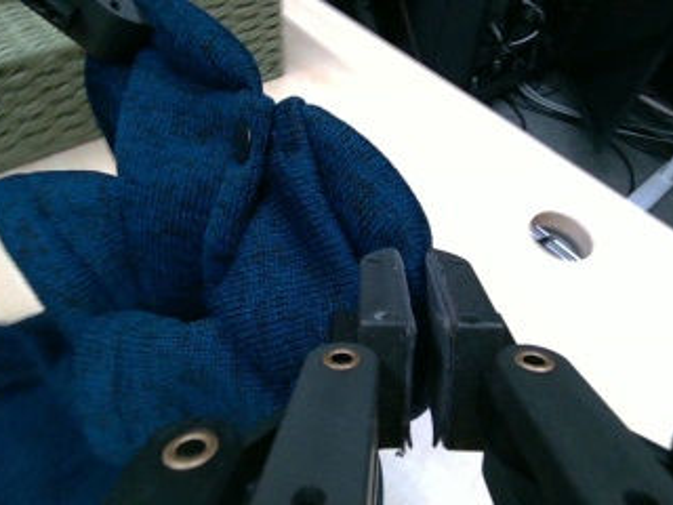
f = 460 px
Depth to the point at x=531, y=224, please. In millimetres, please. 350
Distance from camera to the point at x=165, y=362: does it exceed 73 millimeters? Yep.
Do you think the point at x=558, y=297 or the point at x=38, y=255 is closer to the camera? point at x=38, y=255
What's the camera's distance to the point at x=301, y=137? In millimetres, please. 106
